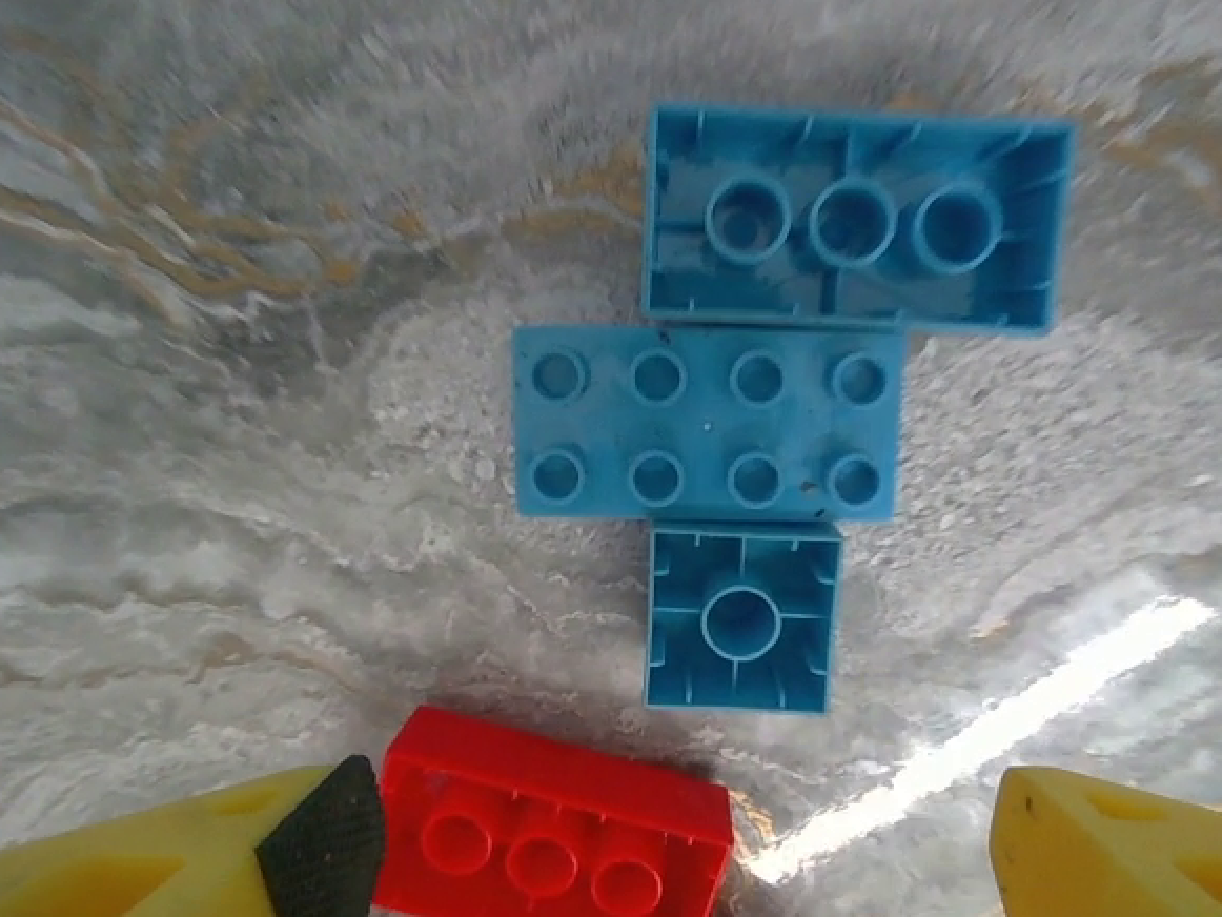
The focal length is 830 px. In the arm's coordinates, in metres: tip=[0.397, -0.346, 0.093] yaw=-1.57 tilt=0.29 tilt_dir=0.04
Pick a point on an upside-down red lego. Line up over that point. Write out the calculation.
Upside-down red lego: pixel (547, 844)
Spot straight below the gripper: (684, 660)
Gap right in the image ≈ -0.026 m
Gap up in the image ≈ -0.036 m
Image right, in the arm's axes = (cos(yaw), sin(yaw)) = (cos(-1.57), sin(-1.57)) = (0.001, -1.000)
Image up, in the arm's axes = (-sin(yaw), cos(yaw)) = (1.000, 0.001)
Move = gap right × image right + gap up × image up = -0.026 × (0.001, -1.000) + (-0.036) × (1.000, 0.001) = (-0.036, 0.026) m
Target = tip + move = (0.397, -0.346) + (-0.036, 0.026) = (0.361, -0.320) m
Distance to move = √((-0.036)² + 0.026²) = 0.044 m
Lined up before moving (within 0.02 m)? 0.044 ≥ 0.02, so no
